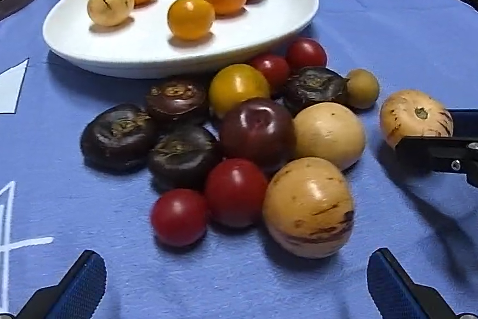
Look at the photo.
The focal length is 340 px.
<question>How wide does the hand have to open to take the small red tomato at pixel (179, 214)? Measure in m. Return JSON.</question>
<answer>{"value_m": 0.025}</answer>
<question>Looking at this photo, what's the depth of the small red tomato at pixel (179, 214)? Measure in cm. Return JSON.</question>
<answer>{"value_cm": 14.5}</answer>
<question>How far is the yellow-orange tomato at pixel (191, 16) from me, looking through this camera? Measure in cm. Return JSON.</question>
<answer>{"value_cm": 24.8}</answer>
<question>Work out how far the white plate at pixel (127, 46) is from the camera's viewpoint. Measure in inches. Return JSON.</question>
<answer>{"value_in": 10.6}</answer>
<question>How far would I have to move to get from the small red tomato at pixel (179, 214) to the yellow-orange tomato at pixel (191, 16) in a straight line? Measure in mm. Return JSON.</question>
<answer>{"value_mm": 171}</answer>
